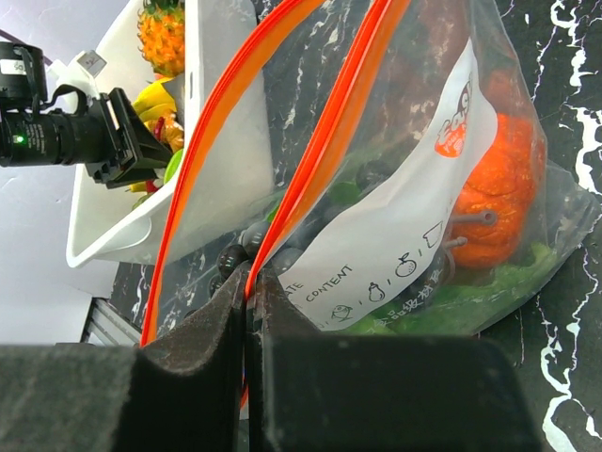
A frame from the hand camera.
The spot at 320,197 sits 0.14m from the camera.
The distance from the camera to the spot at 109,276 is 0.78m.
From where the picture was taken, the spot at 595,138 is about 0.29m away.
Along the viewing axis, the spot at 54,294 lies beyond the spot at 584,340 by 0.47m.
The spot at 49,56 lies at roughly 0.67m from the camera.
The picture puts the spot at 139,314 at a depth of 0.66m.
